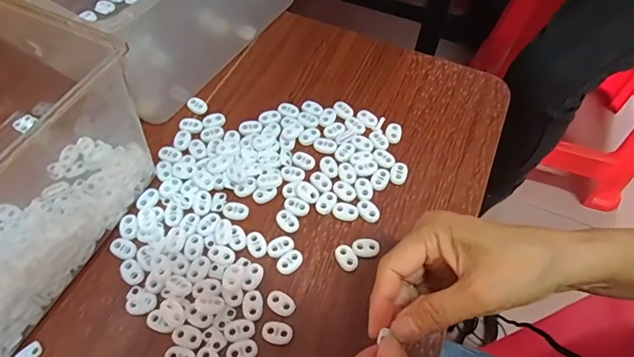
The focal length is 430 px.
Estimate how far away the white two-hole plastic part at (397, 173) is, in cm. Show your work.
Edges: (398, 162), (398, 185)
Real size ~ 2.1 cm
Size in pixels = 185 - 162 = 23 px
Distance = focal length * real size / size in pixels = 430 * 2.1 / 23 = 39.3 cm
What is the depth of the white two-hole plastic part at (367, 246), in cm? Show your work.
Edges: (351, 247), (380, 247)
Real size ~ 2.4 cm
Size in pixels = 380 - 351 = 29 px
Distance = focal length * real size / size in pixels = 430 * 2.4 / 29 = 35.6 cm
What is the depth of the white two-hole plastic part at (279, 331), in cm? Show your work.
Edges: (261, 333), (293, 333)
Real size ~ 2.4 cm
Size in pixels = 293 - 261 = 32 px
Distance = focal length * real size / size in pixels = 430 * 2.4 / 32 = 32.2 cm
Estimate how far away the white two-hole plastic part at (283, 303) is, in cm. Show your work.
Edges: (268, 295), (293, 312)
Real size ~ 2.4 cm
Size in pixels = sqrt((293 - 268)**2 + (312 - 295)**2) = 30 px
Distance = focal length * real size / size in pixels = 430 * 2.4 / 30 = 34.4 cm
